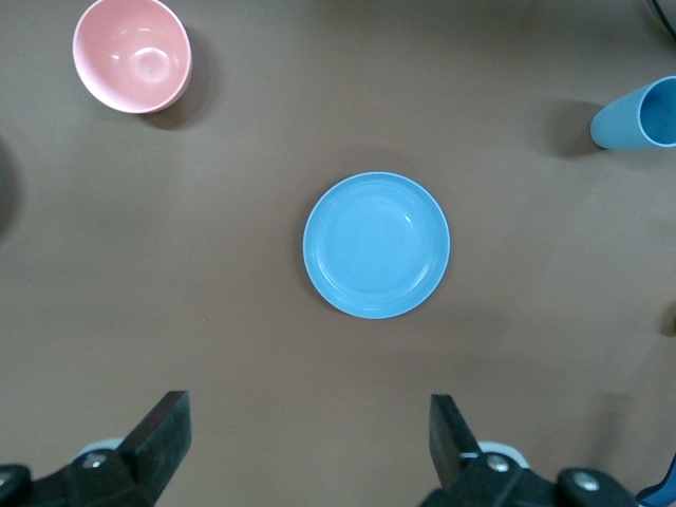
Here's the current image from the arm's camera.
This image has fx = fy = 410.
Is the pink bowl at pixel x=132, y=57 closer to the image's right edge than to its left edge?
no
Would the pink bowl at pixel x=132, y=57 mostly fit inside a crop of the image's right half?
no
